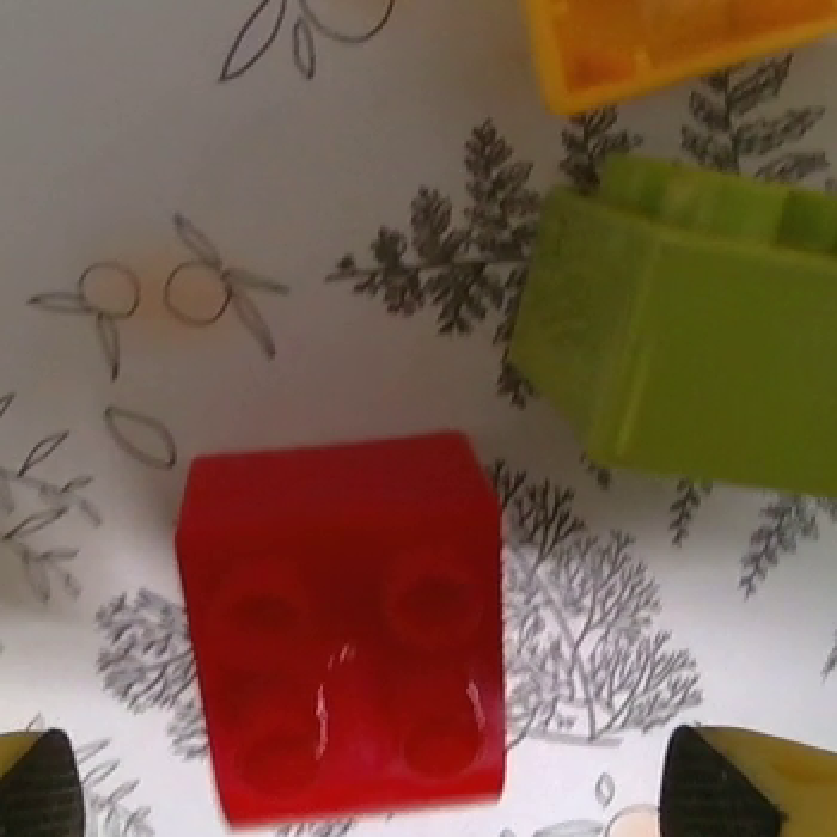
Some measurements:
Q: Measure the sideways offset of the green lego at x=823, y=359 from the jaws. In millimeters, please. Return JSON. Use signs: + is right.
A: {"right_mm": 35}
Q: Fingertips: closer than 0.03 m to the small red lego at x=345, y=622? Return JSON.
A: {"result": true}
